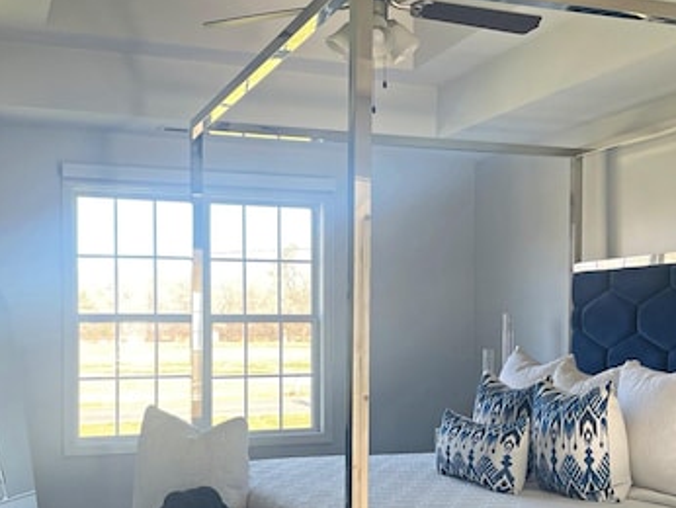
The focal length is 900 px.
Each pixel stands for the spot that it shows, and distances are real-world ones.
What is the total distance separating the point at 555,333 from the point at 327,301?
1592mm

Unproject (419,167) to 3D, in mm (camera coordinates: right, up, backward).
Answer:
(571, 605, -6381)

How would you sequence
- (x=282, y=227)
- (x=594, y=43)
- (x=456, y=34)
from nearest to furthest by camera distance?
(x=594, y=43)
(x=456, y=34)
(x=282, y=227)

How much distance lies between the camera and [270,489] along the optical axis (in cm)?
344

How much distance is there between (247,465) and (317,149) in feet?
10.1

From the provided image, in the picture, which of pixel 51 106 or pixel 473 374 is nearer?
pixel 51 106

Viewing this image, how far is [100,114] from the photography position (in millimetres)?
5134

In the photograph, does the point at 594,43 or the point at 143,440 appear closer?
the point at 143,440

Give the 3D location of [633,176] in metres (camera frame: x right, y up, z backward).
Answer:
(1.57, 0.40, -4.81)

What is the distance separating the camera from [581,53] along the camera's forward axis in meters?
4.39

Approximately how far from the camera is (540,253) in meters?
5.64

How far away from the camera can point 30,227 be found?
17.9ft

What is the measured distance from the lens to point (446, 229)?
6407 mm

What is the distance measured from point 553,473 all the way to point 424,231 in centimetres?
320

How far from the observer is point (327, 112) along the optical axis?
5.65 meters

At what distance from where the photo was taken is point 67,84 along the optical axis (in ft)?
16.4

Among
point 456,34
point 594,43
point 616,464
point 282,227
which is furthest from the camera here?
point 282,227

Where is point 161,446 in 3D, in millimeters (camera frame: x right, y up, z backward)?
(-690, -751, -3441)

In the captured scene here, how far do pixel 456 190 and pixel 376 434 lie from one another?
1826 millimetres

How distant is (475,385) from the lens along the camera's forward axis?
6281mm

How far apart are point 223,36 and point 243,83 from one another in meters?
1.64

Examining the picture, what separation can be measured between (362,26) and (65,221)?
3583 millimetres
